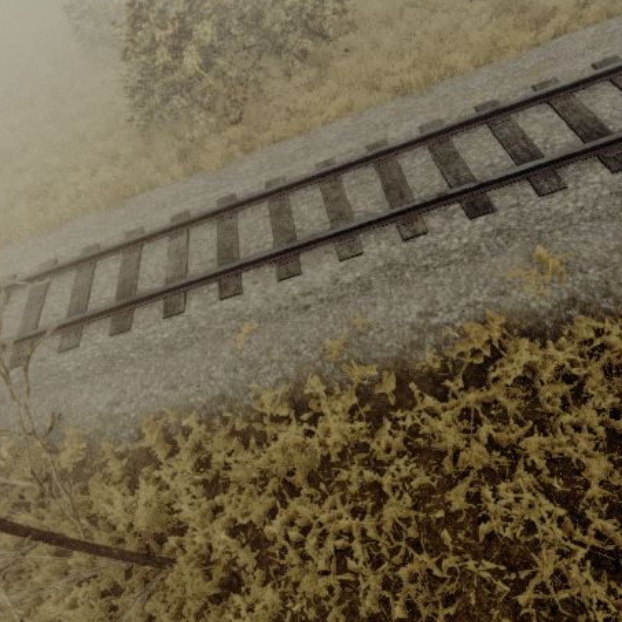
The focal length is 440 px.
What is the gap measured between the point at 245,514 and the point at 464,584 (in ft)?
8.97

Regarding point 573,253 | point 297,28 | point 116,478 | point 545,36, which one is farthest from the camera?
point 297,28

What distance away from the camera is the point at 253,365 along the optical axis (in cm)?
662

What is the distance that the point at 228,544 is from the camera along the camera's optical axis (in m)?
5.69

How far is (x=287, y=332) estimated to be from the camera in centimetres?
672

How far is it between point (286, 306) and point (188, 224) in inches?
117

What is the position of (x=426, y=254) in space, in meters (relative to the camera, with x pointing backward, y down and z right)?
(-6.53, -0.86, 1.72)

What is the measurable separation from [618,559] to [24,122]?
18.5 m

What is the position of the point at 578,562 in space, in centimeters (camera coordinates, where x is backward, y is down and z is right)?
(-471, 252, 272)

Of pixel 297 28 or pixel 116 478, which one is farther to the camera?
pixel 297 28

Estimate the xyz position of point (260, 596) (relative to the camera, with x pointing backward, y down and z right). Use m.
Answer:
(-5.06, 3.07, -0.55)

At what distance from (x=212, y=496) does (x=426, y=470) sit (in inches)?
117

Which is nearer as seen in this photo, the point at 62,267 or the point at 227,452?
the point at 227,452

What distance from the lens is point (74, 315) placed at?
8.11 m

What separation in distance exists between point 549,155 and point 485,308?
8.62 ft

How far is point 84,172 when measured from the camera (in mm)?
11176

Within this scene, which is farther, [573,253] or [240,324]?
[240,324]

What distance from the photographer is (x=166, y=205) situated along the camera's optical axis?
939 cm

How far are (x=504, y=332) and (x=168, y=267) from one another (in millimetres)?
5716

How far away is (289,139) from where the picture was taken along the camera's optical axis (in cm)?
942

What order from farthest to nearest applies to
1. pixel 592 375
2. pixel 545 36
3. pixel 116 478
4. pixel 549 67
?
1. pixel 545 36
2. pixel 549 67
3. pixel 116 478
4. pixel 592 375

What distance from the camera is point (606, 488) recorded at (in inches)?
199

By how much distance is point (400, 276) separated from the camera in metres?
6.58
